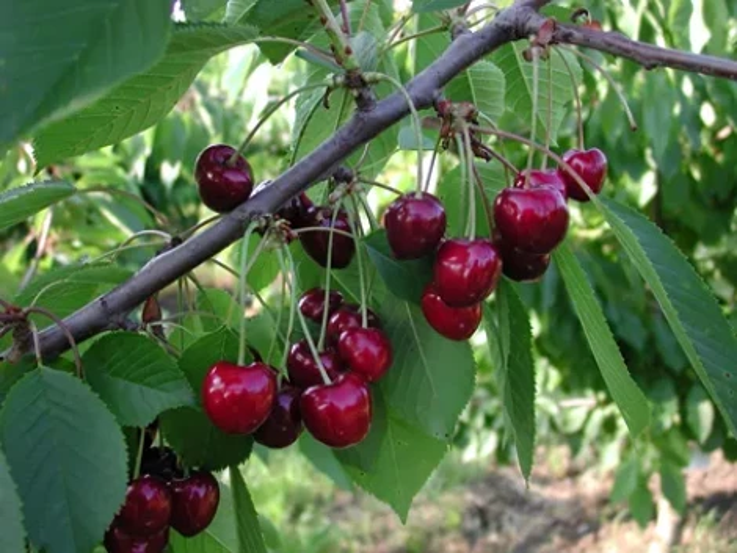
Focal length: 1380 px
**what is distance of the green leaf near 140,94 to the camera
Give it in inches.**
18.3 inches.

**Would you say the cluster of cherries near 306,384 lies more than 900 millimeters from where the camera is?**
No.

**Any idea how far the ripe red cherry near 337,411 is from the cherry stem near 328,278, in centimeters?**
5.0 centimeters.

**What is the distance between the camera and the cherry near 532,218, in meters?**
0.440 meters.

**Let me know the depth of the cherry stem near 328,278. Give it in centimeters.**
47.7 centimeters.

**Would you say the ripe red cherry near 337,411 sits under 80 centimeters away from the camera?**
Yes.

